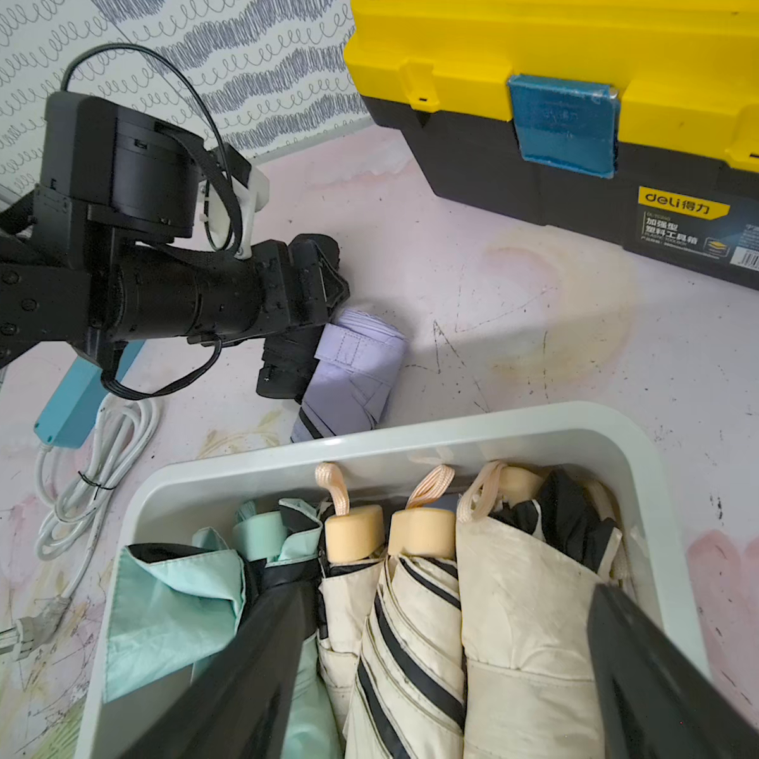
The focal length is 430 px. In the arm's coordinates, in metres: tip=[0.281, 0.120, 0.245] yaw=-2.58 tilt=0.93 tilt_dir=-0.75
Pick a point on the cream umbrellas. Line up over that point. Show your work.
Cream umbrellas: pixel (524, 591)
Where the gripper would land: (521, 597)
Gap right in the picture ≈ 0.002 m
Gap up in the picture ≈ 0.003 m
Picture right, in the arm's axes = (cos(yaw), sin(yaw)) = (cos(-2.58), sin(-2.58)) = (-0.846, -0.533)
Picture up, in the arm's axes = (-sin(yaw), cos(yaw)) = (0.533, -0.846)
Move = gap right * picture right + gap up * picture up = 0.002 * (-0.846, -0.533) + 0.003 * (0.533, -0.846) = (0.000, -0.004) m
New position = tip + move = (0.281, 0.120) + (0.000, -0.004) = (0.281, 0.116) m
Length of the move = sqrt(0.000^2 + (-0.004)^2) = 0.004 m
Lined up before moving (within 0.02 m)? 0.004 < 0.02, so yes
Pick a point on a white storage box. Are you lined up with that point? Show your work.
White storage box: pixel (430, 439)
Where the gripper would land: (521, 597)
Gap right in the picture ≈ -0.036 m
Gap up in the picture ≈ 0.064 m
Picture right, in the arm's axes = (cos(yaw), sin(yaw)) = (cos(-2.58), sin(-2.58)) = (-0.846, -0.533)
Picture up, in the arm's axes = (-sin(yaw), cos(yaw)) = (0.533, -0.846)
Move = gap right * picture right + gap up * picture up = -0.036 * (-0.846, -0.533) + 0.064 * (0.533, -0.846) = (0.065, -0.035) m
New position = tip + move = (0.281, 0.120) + (0.065, -0.035) = (0.346, 0.085) m
Length of the move = sqrt(0.065^2 + (-0.035)^2) = 0.074 m
Lined up (within 0.02 m)? 0.074 >= 0.02, so no
